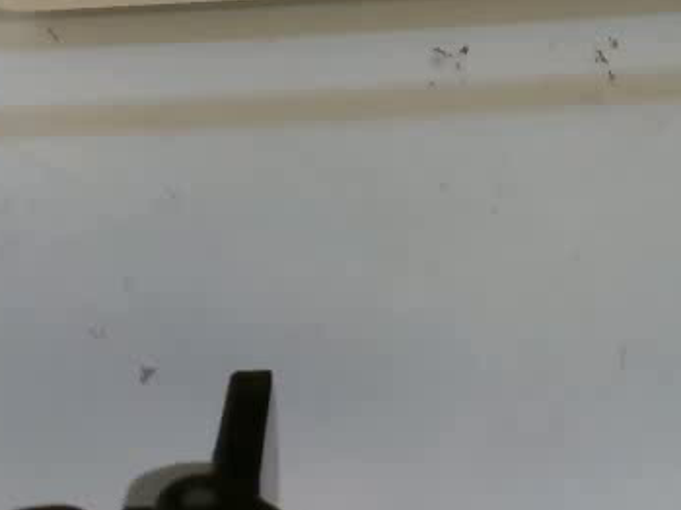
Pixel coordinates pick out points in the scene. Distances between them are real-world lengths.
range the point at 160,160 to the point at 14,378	11 cm.
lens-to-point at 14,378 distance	41 cm.
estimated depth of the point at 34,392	40 cm.
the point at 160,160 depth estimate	47 cm.
